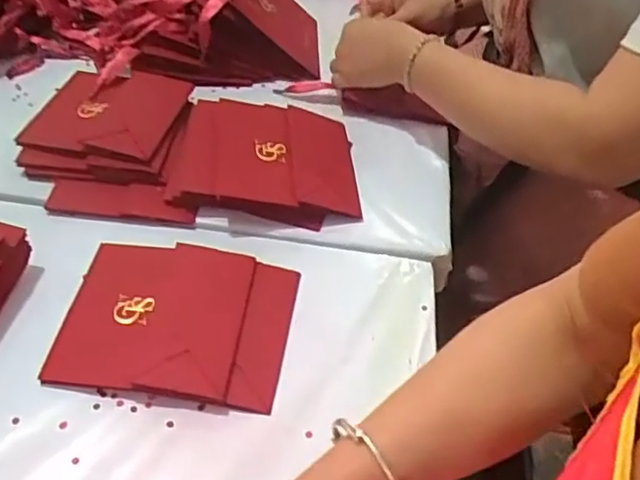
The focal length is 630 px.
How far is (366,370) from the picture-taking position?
502mm

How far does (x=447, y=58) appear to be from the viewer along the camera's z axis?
0.623 metres

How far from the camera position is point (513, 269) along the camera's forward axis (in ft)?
2.441

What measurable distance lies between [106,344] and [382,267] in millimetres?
246

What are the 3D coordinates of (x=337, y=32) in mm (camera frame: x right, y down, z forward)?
(25, -292, 886)

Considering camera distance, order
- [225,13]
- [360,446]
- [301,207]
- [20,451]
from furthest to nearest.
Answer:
[225,13], [301,207], [20,451], [360,446]

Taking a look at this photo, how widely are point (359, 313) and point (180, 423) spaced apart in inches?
6.89

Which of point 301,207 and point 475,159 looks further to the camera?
point 475,159

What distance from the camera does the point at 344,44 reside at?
69.3 centimetres

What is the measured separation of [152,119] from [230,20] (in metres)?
0.151

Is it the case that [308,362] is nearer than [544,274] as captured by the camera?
Yes

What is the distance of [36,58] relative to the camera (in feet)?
2.411

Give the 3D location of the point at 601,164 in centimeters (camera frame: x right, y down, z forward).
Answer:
(23.1, -6.2, 52.1)

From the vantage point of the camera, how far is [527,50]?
2.002 feet

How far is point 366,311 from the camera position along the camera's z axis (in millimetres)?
542

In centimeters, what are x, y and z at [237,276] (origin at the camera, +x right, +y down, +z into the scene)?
(-7.1, 3.2, 53.7)

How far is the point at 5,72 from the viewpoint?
0.726 metres

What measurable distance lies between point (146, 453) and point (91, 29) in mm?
556

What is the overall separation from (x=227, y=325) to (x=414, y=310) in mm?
162

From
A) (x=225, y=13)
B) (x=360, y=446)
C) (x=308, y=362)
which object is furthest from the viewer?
(x=225, y=13)

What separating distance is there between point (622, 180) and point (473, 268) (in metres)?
0.232

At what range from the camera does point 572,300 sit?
33.5cm
